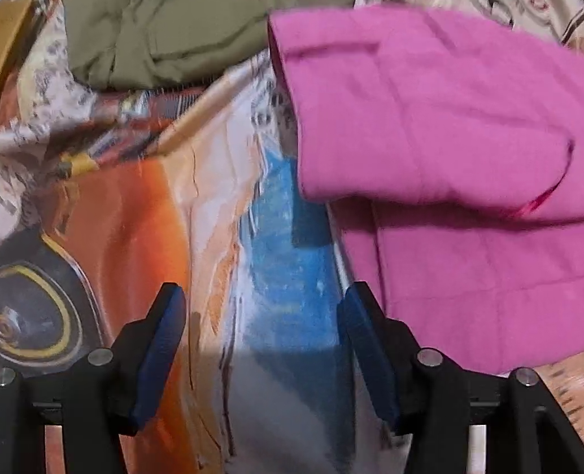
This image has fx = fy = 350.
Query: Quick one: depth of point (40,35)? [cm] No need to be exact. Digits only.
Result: 31
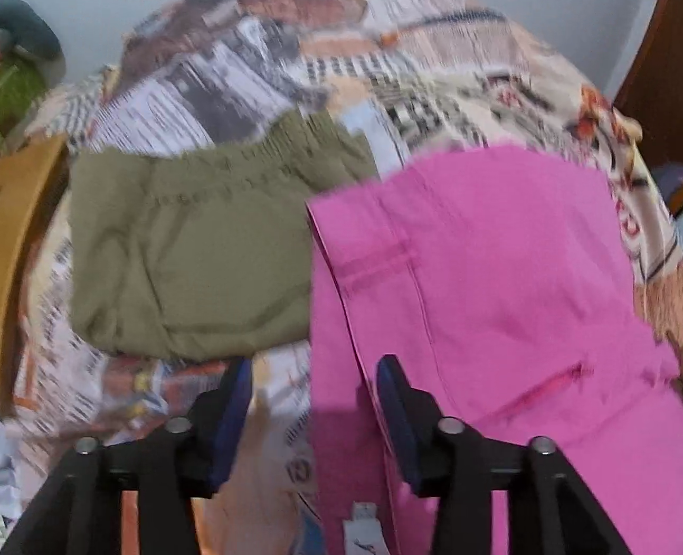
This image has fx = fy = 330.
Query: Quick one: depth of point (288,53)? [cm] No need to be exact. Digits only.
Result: 36
